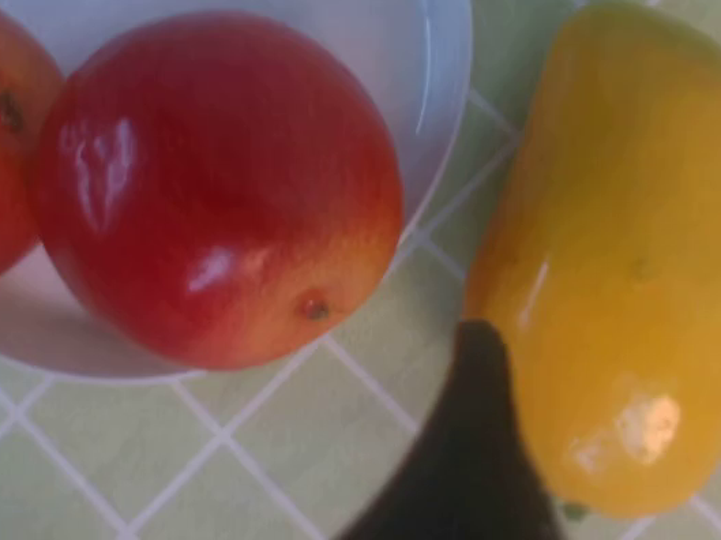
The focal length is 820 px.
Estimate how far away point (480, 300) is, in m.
0.190
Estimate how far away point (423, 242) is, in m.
0.234
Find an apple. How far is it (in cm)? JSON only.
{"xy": [220, 188], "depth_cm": 16.2}
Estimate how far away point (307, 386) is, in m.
0.233
